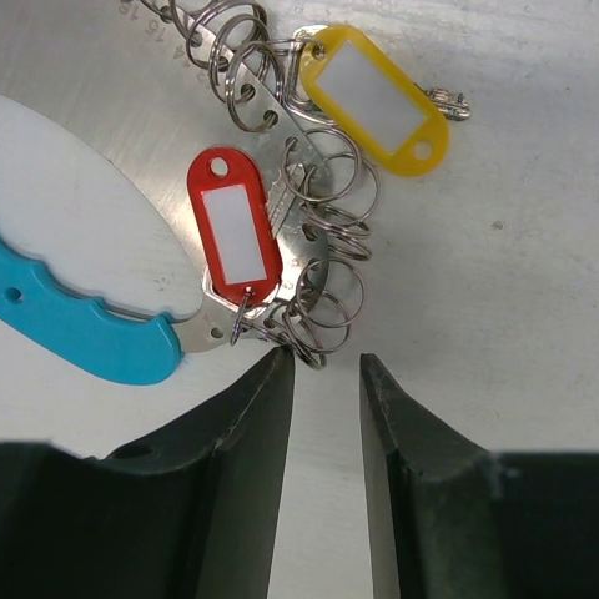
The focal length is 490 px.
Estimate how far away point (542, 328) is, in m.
0.162
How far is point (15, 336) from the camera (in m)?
0.183
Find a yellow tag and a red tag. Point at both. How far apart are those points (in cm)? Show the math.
Yellow tag: at (374, 102), depth ≈ 13.9 cm
Red tag: at (225, 184), depth ≈ 14.9 cm
Difference in the image plane ≈ 4.9 cm
Depth difference = 14.9 − 13.9 = 1.0 cm
Straight-line distance = √(difference in the image plane² + depth difference²) = √(4.9² + 1.0²) = 5.0 cm
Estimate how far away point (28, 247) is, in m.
0.168
